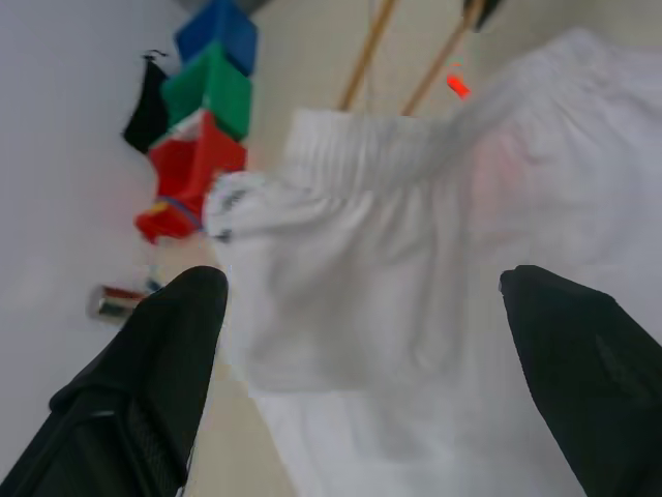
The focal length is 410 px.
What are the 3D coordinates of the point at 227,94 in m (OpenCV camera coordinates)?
(-0.144, -0.215, 0.563)

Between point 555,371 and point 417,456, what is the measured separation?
0.229 metres

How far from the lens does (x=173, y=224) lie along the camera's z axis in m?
0.546

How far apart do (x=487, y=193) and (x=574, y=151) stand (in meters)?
0.061

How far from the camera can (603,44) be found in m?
0.290

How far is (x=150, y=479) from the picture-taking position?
62 mm

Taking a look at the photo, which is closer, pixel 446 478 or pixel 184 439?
pixel 184 439

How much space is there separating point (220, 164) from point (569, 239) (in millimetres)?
407

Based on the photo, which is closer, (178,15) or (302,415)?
(302,415)

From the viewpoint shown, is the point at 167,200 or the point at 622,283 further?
the point at 167,200

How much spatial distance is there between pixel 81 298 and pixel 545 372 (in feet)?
1.959

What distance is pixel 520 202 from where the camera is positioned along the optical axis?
11.13 inches

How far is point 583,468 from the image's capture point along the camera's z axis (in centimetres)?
6.9

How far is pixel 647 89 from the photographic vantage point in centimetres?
25.6

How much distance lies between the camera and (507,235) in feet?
0.924

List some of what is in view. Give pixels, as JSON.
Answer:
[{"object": "raised waistband", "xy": [414, 155]}]

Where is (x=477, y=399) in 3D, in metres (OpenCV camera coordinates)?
(0.094, 0.097, 0.260)

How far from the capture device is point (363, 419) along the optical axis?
304 mm
